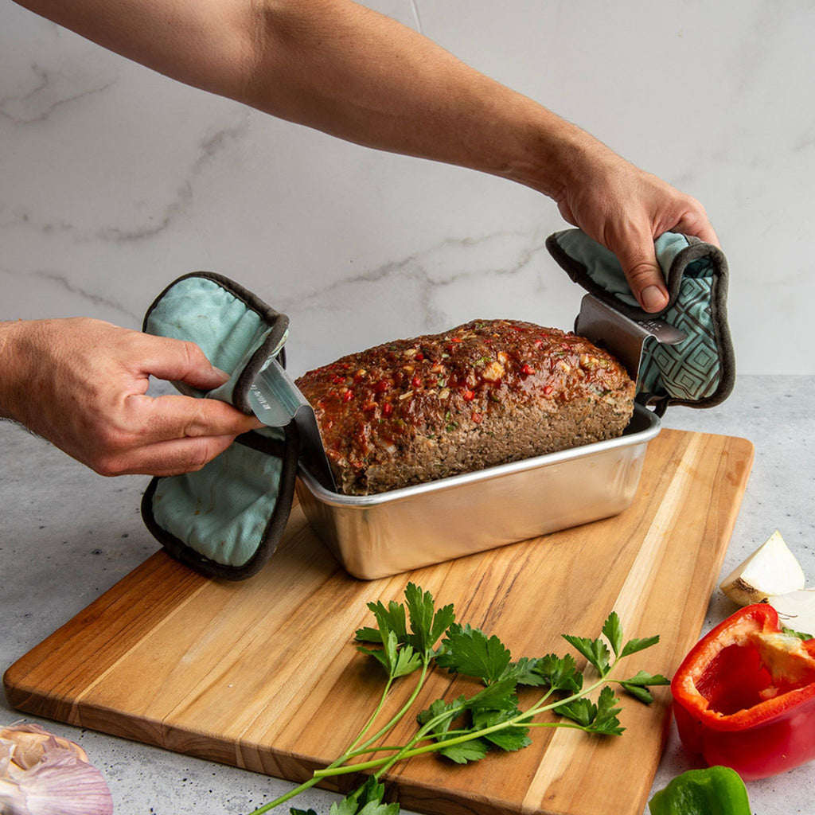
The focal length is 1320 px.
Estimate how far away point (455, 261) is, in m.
1.165
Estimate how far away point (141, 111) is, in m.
1.120
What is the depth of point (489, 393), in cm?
83.4
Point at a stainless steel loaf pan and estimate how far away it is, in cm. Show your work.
Position in the image: (477, 505)
Edges: (324, 540), (641, 466)
Size in pixels = √((641 − 324)² + (540 − 466)²) = 326 px
Physical size ≈ 20.6 cm
Distance from the camera = focal length × physical size ÷ size in pixels = 1320 × 20.6 ÷ 326 = 83.4 cm
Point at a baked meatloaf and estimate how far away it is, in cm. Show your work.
Position in the image: (463, 403)
Edges: (318, 425), (629, 378)
Size in pixels = √((629 − 318)² + (425 − 378)²) = 315 px
Physical size ≈ 19.9 cm
Distance from the camera = focal length × physical size ÷ size in pixels = 1320 × 19.9 ÷ 315 = 83.4 cm
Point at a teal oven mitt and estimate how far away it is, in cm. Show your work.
Position in the image: (255, 463)
Edges: (223, 277), (228, 578)
Size in pixels = √((228 − 223)² + (578 − 277)²) = 301 px
Physical size ≈ 18.7 cm
Distance from the camera = focal length × physical size ÷ size in pixels = 1320 × 18.7 ÷ 301 = 82.0 cm
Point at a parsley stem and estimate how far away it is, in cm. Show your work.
Position in the image: (467, 735)
Edges: (251, 813), (607, 680)
Size in pixels = √((607 − 251)² + (813 − 680)²) = 380 px
Physical size ≈ 19.8 cm
Distance from the camera = focal length × physical size ÷ size in pixels = 1320 × 19.8 ÷ 380 = 68.8 cm
